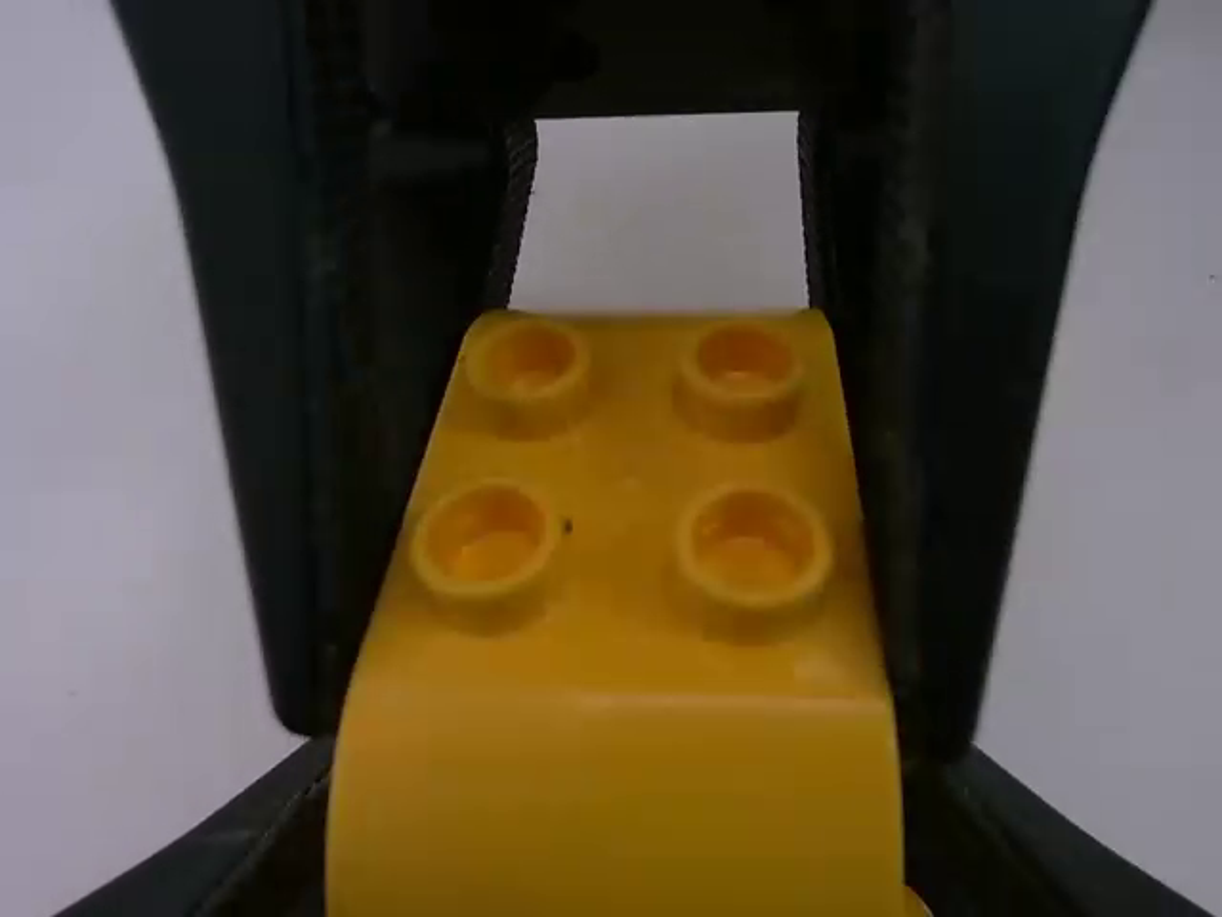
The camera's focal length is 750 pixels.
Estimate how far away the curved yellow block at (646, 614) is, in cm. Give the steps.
Actual size ≈ 3.3 cm
Endpoints: (375, 614), (873, 614)
Size in pixels = 873 - 375 = 498 px
Distance = focal length * actual size / size in pixels = 750 * 3.3 / 498 = 5.0 cm
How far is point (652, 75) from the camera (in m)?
0.095
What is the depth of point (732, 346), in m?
0.066
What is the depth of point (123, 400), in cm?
15.2
